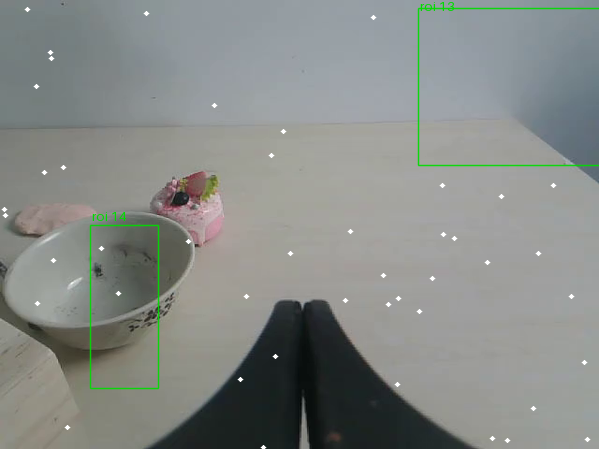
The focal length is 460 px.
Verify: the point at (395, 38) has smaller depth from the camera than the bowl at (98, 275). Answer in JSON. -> {"result": false}
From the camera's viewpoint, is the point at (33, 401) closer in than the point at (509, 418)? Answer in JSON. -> {"result": true}
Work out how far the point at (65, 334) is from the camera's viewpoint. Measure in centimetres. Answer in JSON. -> {"result_cm": 29.1}
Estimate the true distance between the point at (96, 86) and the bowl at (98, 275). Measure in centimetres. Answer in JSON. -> {"result_cm": 35.4}
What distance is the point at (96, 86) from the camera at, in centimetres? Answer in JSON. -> {"result_cm": 63.0}
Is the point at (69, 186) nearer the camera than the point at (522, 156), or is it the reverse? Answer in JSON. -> {"result": "point at (69, 186)"}
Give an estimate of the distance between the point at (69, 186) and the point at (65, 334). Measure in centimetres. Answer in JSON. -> {"result_cm": 27.3}
